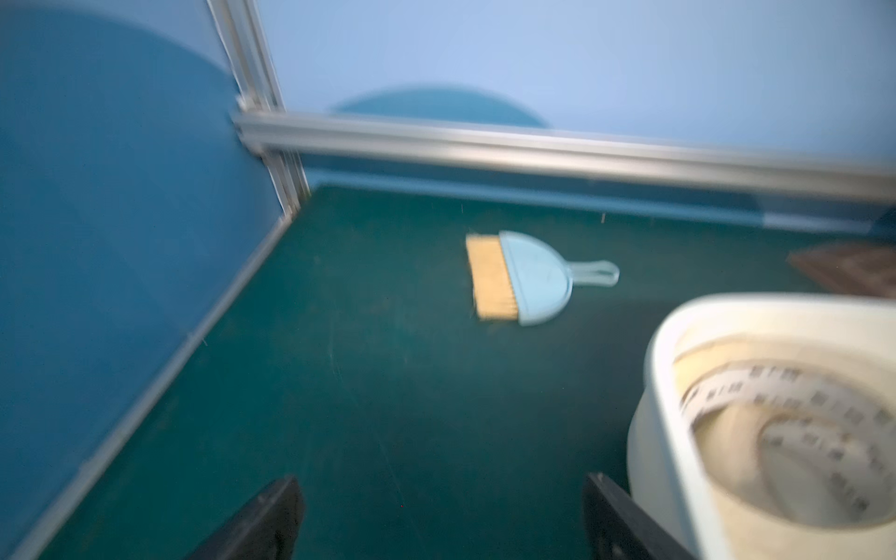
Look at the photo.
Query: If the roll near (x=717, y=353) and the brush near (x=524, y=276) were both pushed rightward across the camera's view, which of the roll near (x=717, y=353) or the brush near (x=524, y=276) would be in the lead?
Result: The roll.
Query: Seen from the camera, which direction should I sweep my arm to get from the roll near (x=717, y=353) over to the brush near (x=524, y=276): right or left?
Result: Left.
